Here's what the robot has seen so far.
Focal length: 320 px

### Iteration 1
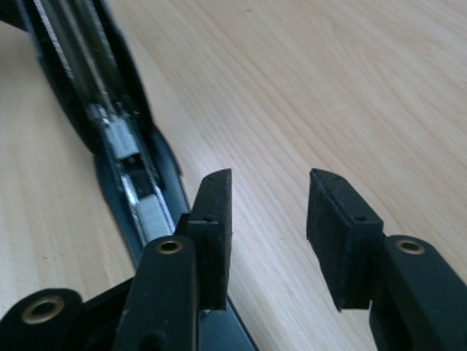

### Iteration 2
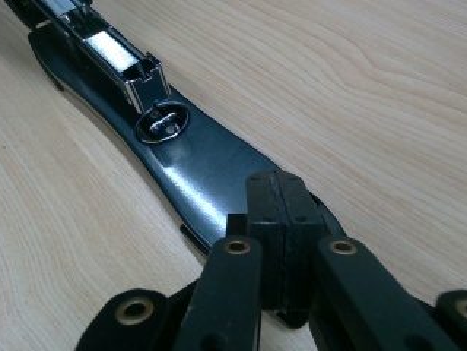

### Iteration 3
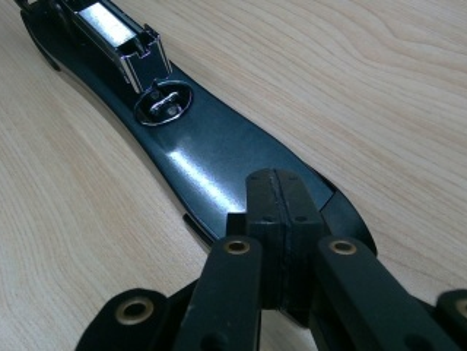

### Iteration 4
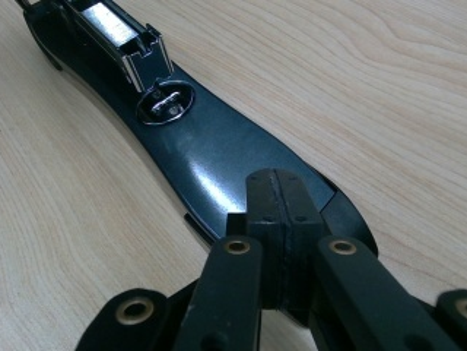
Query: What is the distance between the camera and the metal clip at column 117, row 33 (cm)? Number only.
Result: 13.5
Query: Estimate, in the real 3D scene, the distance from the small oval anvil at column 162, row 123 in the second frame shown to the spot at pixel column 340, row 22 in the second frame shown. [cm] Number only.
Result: 15.0
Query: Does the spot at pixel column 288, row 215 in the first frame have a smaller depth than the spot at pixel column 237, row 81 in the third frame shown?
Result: nope
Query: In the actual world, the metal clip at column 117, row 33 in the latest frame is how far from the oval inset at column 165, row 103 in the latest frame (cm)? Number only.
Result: 3.5
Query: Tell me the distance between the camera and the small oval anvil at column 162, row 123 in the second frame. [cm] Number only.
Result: 16.0
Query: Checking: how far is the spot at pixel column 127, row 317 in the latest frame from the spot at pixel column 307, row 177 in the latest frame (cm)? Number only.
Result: 8.2
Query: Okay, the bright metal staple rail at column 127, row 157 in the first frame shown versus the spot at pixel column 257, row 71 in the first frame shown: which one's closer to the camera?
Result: bright metal staple rail at column 127, row 157 in the first frame shown
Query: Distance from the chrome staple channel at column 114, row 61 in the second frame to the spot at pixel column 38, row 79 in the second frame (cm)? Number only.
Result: 9.7
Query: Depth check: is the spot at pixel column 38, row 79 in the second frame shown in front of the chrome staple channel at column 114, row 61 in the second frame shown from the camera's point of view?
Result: nope
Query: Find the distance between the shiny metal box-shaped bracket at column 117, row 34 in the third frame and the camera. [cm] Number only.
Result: 13.4
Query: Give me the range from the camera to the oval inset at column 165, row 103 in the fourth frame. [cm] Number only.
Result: 14.7
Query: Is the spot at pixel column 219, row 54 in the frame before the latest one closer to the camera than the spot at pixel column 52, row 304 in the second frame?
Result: nope
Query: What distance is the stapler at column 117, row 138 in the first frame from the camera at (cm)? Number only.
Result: 19.1
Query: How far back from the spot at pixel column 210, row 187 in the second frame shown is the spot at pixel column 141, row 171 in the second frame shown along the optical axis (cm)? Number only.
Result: 2.3
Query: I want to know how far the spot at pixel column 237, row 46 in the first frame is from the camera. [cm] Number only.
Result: 30.1
